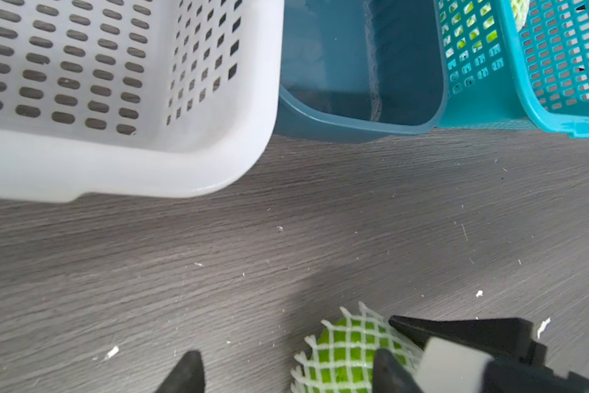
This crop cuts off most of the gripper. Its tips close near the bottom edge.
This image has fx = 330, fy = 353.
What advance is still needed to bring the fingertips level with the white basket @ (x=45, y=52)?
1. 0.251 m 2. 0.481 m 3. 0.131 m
3. 0.131 m
